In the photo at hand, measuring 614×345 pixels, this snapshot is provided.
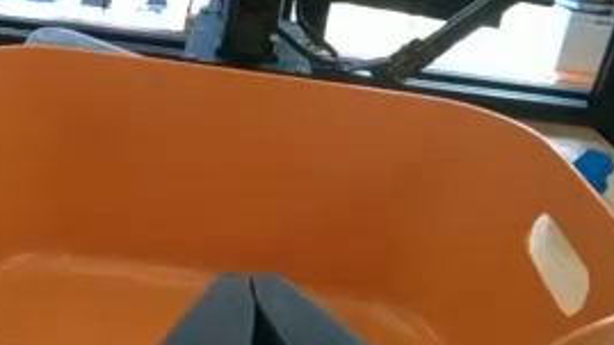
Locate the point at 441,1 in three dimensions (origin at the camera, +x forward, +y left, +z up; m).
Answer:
(1.144, -0.191, 0.253)

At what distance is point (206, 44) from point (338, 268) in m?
0.444

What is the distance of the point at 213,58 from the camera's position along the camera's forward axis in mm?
744

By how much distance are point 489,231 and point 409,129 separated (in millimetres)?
60

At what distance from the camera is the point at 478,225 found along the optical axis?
36.7cm

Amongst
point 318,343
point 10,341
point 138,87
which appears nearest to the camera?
point 318,343

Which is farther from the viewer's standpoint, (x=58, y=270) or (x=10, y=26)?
(x=10, y=26)

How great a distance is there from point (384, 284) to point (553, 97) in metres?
0.515

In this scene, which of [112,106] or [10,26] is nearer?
[112,106]

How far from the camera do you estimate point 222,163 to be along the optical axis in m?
0.375

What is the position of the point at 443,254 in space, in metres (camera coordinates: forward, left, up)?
(0.377, -0.064, -0.040)

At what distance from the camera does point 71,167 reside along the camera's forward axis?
0.367 meters

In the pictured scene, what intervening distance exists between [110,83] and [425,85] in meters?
0.486

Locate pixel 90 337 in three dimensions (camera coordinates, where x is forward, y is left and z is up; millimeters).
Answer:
(346, 106, -80)

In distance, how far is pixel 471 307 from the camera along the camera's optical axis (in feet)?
1.222

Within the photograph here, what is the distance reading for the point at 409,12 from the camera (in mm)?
1155

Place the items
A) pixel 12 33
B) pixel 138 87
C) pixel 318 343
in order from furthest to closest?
pixel 12 33 → pixel 138 87 → pixel 318 343

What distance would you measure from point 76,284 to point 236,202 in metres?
0.096

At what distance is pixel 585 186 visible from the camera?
328 millimetres

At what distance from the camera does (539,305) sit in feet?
1.113

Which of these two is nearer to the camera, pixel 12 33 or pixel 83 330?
pixel 83 330

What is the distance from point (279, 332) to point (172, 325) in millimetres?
297

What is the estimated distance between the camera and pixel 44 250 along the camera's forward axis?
37.8 cm
